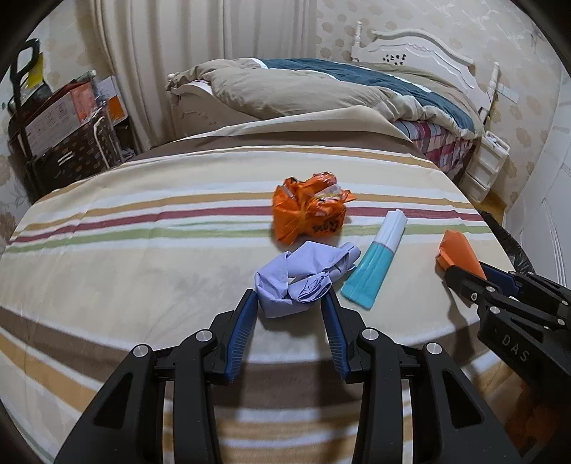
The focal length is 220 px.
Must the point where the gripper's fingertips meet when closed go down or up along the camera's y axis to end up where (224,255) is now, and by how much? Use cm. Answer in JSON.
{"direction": "up", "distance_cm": 2.4}

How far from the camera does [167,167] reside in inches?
8.89

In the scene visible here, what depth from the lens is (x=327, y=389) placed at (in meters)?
0.096

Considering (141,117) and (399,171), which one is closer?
(399,171)

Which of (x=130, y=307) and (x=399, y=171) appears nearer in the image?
(x=130, y=307)

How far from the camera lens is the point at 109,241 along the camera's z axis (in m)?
0.155

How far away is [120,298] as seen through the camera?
0.122 metres

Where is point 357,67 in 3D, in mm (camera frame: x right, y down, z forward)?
(567, -1374, 1276)

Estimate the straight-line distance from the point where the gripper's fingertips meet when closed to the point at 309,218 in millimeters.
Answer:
53

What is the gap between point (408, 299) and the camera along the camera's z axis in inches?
5.17

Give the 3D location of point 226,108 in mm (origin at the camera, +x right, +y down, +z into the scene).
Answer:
(-161, -350, 492)

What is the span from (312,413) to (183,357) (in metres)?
0.075

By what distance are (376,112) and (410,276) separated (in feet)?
0.825

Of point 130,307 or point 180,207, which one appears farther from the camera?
point 180,207

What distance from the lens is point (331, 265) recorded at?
0.386ft

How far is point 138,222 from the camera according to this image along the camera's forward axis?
0.170m

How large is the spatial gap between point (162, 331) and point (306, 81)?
489 millimetres

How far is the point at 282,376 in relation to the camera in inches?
3.98

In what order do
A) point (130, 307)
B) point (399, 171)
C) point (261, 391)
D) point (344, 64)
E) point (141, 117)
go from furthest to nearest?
1. point (344, 64)
2. point (141, 117)
3. point (399, 171)
4. point (130, 307)
5. point (261, 391)

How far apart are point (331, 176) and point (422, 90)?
1.438 metres

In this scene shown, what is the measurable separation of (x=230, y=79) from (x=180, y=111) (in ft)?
3.004

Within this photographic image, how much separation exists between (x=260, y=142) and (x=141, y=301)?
226mm

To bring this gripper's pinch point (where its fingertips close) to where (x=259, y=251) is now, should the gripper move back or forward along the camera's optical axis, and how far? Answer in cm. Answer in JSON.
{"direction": "forward", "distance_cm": 2.4}

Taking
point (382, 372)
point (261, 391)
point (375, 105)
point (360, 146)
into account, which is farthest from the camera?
point (375, 105)

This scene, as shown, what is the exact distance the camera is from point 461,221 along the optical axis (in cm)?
18.5

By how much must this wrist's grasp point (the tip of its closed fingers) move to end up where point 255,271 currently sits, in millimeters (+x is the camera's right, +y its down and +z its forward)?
(-20, -14, 14)

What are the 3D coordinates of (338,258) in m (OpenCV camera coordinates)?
(0.029, 0.010, 0.121)
